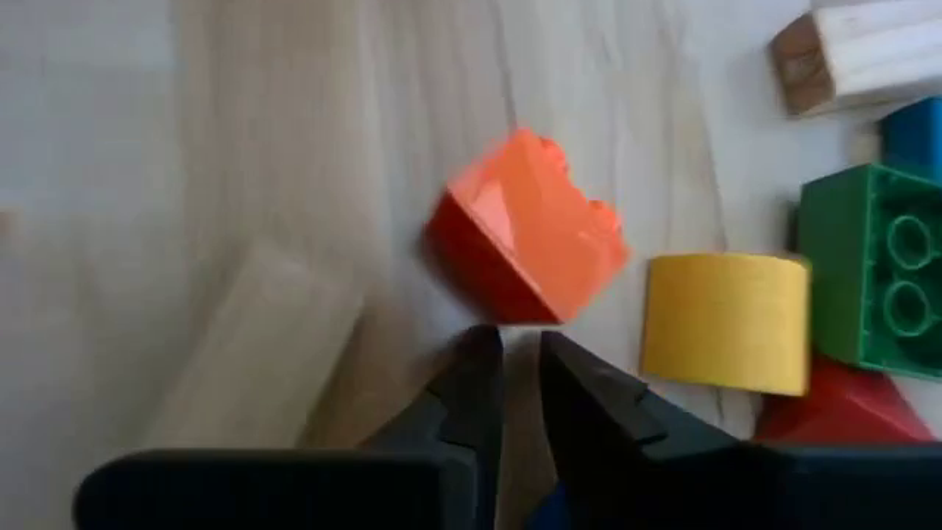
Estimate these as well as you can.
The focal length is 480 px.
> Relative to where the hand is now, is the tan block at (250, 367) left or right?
left
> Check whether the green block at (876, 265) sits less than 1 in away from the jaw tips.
nope
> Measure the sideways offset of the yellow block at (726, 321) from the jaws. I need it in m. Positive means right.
0.044
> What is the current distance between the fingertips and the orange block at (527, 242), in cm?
3.4
